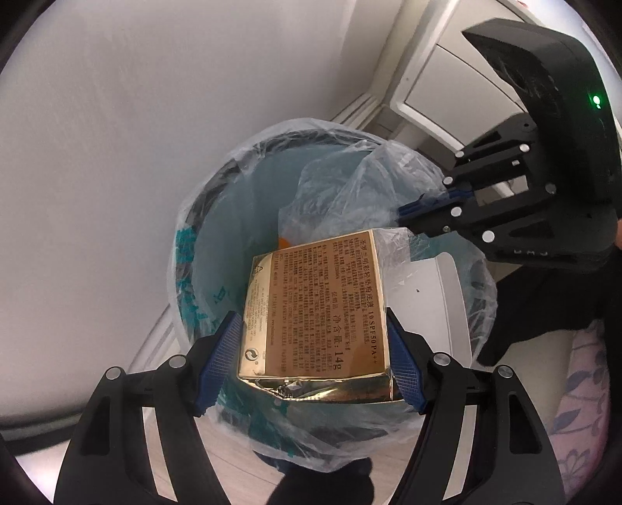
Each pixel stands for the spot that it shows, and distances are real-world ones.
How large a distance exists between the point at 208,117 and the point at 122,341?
0.918 ft

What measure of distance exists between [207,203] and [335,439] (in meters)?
0.184

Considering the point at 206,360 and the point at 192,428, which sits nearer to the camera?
the point at 192,428

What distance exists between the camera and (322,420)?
0.135 metres

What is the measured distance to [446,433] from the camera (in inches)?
1.65

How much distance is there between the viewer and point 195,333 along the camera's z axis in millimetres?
128

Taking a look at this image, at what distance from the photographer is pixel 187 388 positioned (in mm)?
63

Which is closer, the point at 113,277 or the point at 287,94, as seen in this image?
the point at 113,277

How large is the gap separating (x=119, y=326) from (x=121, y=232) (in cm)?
12.9

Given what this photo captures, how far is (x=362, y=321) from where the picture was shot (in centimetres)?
10.5

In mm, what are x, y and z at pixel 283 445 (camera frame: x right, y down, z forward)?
(-15, 118, 118)

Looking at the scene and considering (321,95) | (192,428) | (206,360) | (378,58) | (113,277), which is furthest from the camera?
(378,58)

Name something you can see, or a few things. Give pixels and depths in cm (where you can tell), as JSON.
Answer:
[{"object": "lined bin", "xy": [202, 217], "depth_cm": 15.9}, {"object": "box", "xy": [315, 306], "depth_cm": 11.6}, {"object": "crumpled bag", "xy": [350, 194]}]

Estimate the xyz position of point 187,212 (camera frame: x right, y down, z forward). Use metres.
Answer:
(-0.081, -0.031, 0.147)

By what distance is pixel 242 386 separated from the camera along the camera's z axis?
134 mm

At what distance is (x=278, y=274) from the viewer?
13.1cm

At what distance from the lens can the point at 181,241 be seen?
141mm
